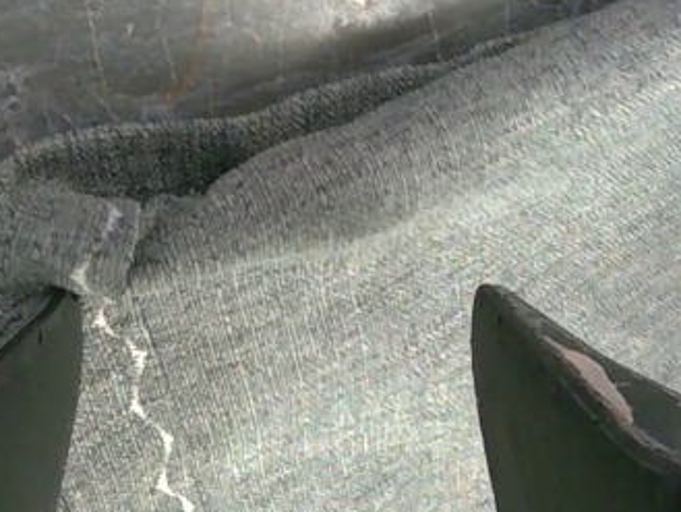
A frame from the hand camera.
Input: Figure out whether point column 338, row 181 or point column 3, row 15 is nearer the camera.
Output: point column 3, row 15
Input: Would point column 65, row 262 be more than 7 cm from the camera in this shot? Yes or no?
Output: yes
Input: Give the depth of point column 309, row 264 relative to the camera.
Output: approx. 17.3 cm
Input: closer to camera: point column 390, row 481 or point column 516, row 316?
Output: point column 516, row 316
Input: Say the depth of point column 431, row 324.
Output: approx. 20.7 cm
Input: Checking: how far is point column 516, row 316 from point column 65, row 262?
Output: approx. 6.9 cm
